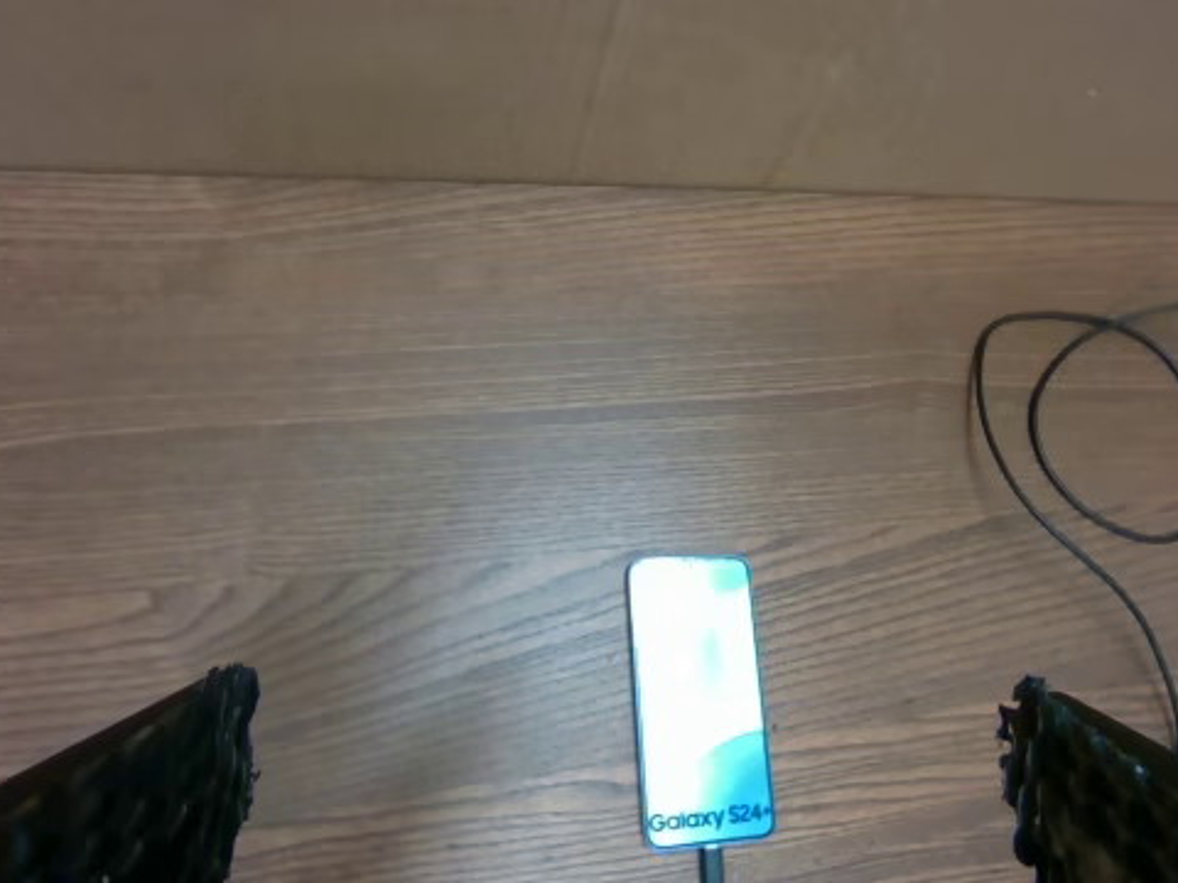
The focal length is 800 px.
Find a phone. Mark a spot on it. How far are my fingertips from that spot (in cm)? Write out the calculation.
Where the fingertips would meet: pixel (629, 725), depth ≈ 9.5 cm
Phone: pixel (693, 621), depth ≈ 47.0 cm
Forward = object depth - fingertip depth = 47.0 - 9.5 = 37.5 cm
Right of the fingertips ≈ 3.4 cm
Down from the fingertips ≈ 7.2 cm
Total distance = sqrt(forward^2 + right^2 + down^2) = sqrt(37.5^2 + 3.4^2 + 7.2^2) = 38.3 cm
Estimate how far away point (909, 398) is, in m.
0.56
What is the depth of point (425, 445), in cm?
47.3
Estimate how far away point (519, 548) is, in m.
0.47
